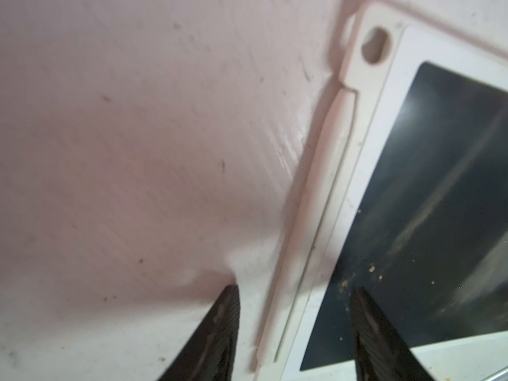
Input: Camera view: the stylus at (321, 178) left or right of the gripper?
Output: right
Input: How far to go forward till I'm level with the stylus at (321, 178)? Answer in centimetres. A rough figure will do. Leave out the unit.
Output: 1
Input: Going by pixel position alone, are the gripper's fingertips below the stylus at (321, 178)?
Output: yes
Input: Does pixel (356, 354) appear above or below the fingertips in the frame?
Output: below
